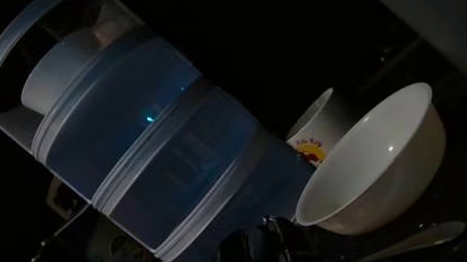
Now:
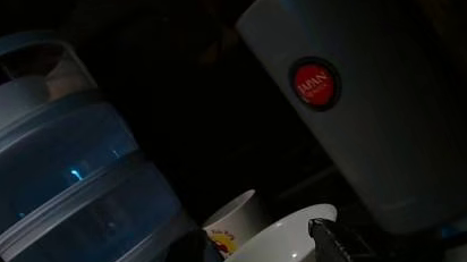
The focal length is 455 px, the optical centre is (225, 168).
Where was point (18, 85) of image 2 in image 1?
[67, 44]
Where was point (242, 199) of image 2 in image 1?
[321, 100]
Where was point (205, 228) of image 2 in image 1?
[289, 141]
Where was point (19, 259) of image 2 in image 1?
[118, 211]
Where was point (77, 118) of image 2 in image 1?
[133, 61]
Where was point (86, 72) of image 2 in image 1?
[128, 10]
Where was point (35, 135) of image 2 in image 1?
[97, 89]
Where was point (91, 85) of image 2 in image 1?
[137, 23]
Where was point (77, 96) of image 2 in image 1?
[126, 38]
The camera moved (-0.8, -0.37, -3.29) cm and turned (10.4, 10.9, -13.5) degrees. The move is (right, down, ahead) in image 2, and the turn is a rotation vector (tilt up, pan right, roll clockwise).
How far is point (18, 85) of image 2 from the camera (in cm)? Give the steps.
Same point in image 1: (67, 44)
Lens distortion: small
Corrected for the turn = (67, 44) rotated by (-10.4, -10.9, 13.5) degrees = (-2, 78)
Parallax in x = -2 - 18 = -20 px
Pixels from centre = -2 - 225 = -227 px
Depth = (focal length * move right - pixels from centre * move ahead) / parallax = (455 * (-0.8) - (-227) * (-3.29)) / (-20) = (-364 - 746.83) / (-20) = -1110.83 / (-20) = 55.5 cm
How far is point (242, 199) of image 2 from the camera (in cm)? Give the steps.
Same point in image 1: (321, 100)
Lens distortion: small
Corrected for the turn = (321, 100) rotated by (-10.4, -10.9, 13.5) degrees = (236, 197)
Parallax in x = 236 - 242 = -6 px, too small to triangulate
Depth: about 64.9 cm
